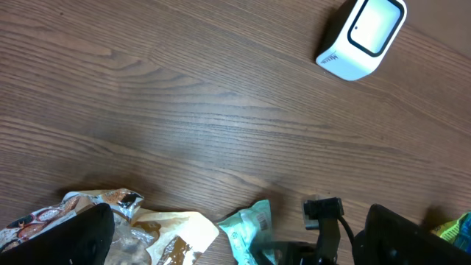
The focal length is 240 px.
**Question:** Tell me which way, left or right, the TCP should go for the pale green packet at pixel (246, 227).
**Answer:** For the pale green packet at pixel (246, 227), it's right.

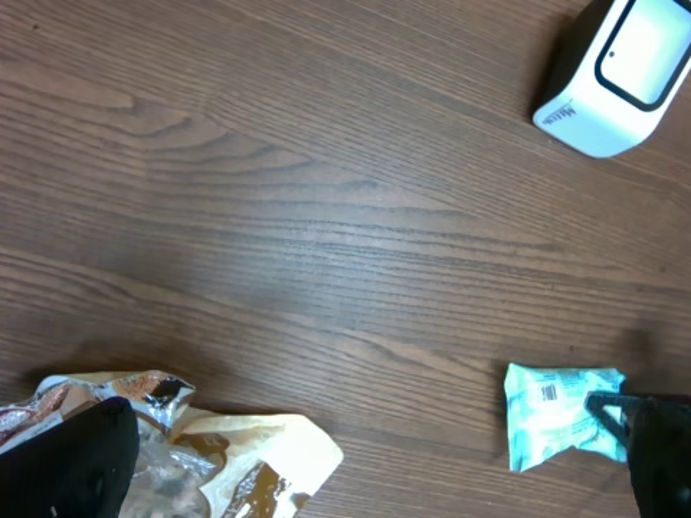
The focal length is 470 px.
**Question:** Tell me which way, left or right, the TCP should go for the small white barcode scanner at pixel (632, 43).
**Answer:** For the small white barcode scanner at pixel (632, 43), it's right.

